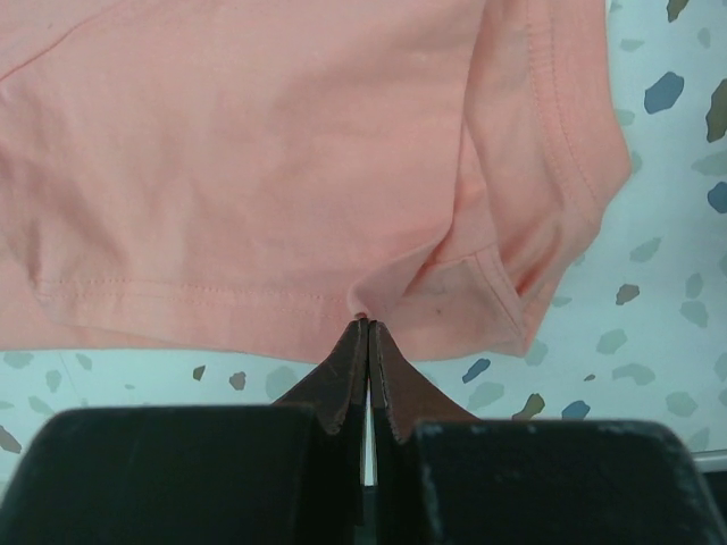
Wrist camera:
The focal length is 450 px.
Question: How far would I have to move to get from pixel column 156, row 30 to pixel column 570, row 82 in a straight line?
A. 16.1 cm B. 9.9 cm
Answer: A

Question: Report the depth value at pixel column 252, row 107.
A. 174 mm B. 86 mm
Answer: A

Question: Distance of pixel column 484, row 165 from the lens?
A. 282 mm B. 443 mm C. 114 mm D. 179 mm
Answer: D

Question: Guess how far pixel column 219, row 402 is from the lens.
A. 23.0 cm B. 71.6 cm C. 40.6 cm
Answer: A

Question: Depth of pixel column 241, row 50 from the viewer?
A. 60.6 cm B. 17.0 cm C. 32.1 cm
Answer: B

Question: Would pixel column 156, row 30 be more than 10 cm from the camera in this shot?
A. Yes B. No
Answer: A

